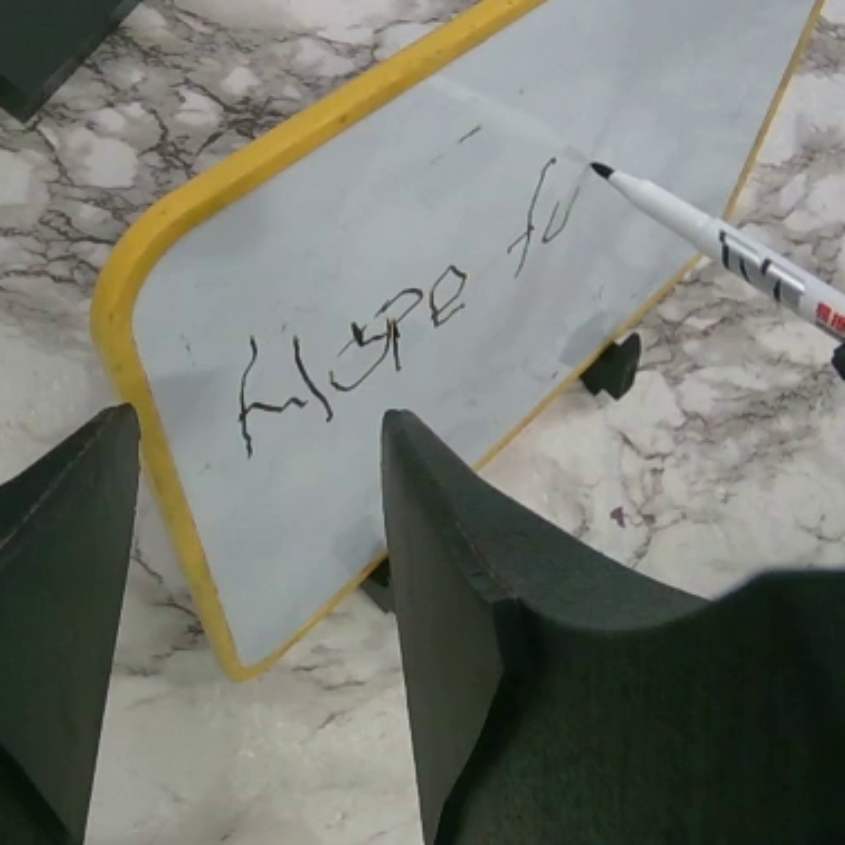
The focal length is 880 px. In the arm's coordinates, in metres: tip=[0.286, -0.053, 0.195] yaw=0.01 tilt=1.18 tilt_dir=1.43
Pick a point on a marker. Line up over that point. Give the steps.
Marker: at (823, 307)
Where the gripper would land: (197, 458)
Offset right in the picture ~ 0.150 m
Offset up in the picture ~ 0.039 m
Picture right, in the arm's axes = (cos(yaw), sin(yaw)) = (cos(0.01), sin(0.01)) = (1.000, 0.010)
Picture up, in the arm's axes = (-sin(yaw), cos(yaw)) = (-0.010, 1.000)
Move = offset right * picture right + offset up * picture up = 0.150 * (1.000, 0.010) + 0.039 * (-0.010, 1.000) = (0.150, 0.041) m
New position = tip + move = (0.286, -0.053) + (0.150, 0.041) = (0.436, -0.012) m
Length of the move = sqrt(0.150**2 + 0.041**2) = 0.156 m
Lined up before moving (within 0.02 m)? 0.156 >= 0.02, so no
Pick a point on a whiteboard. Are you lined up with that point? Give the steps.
Whiteboard: at (416, 247)
Where the gripper would land: (197, 458)
Offset right in the picture ~ 0.047 m
Offset up in the picture ~ 0.050 m
Picture right, in the arm's axes = (cos(yaw), sin(yaw)) = (cos(0.01), sin(0.01)) = (1.000, 0.010)
Picture up, in the arm's axes = (-sin(yaw), cos(yaw)) = (-0.010, 1.000)
Move = offset right * picture right + offset up * picture up = 0.047 * (1.000, 0.010) + 0.050 * (-0.010, 1.000) = (0.046, 0.050) m
New position = tip + move = (0.286, -0.053) + (0.046, 0.050) = (0.332, -0.003) m
Length of the move = sqrt(0.046**2 + 0.050**2) = 0.068 m
Lined up (within 0.02 m)? 0.068 >= 0.02, so no
